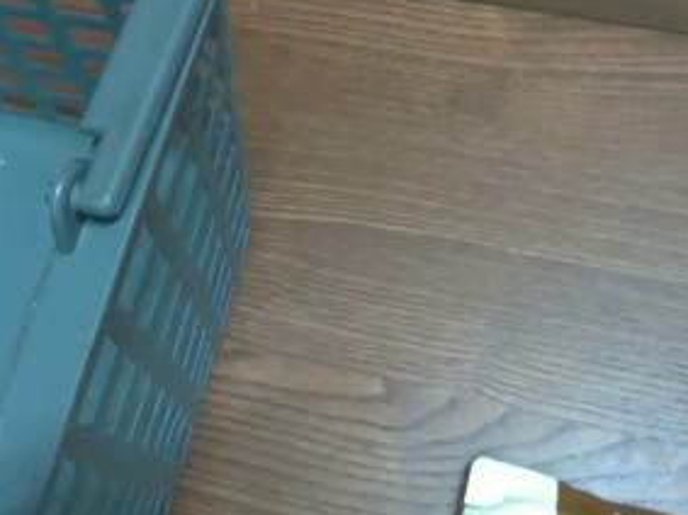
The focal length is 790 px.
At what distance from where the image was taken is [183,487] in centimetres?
41.6

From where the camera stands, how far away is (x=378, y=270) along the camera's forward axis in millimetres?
455

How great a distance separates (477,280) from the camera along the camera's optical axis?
1.478 ft

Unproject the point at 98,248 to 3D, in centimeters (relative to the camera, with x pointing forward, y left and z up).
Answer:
(17.1, 5.4, 0.2)

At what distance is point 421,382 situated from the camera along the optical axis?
1.414 ft

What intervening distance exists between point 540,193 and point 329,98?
0.14 metres

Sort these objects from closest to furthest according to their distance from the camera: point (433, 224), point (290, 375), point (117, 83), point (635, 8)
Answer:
1. point (117, 83)
2. point (290, 375)
3. point (433, 224)
4. point (635, 8)

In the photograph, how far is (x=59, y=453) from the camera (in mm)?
154

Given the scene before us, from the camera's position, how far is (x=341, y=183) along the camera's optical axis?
18.76 inches

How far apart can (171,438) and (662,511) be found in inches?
9.87

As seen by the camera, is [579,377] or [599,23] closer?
[579,377]

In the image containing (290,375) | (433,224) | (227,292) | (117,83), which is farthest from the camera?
(433,224)

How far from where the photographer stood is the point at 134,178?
17.8cm

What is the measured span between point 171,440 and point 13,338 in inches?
5.64

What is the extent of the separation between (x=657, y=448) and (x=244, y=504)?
219mm

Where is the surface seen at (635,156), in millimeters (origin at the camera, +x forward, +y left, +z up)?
(474, -171, 59)

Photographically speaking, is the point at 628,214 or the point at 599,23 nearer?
the point at 628,214

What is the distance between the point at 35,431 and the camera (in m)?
0.15

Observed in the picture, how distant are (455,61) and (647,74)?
0.381 ft

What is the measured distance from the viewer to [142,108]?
17.9 cm

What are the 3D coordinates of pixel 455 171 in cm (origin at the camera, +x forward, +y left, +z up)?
(47.6, -6.6, 5.1)

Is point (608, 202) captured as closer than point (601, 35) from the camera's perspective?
Yes

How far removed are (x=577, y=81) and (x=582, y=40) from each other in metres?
0.03
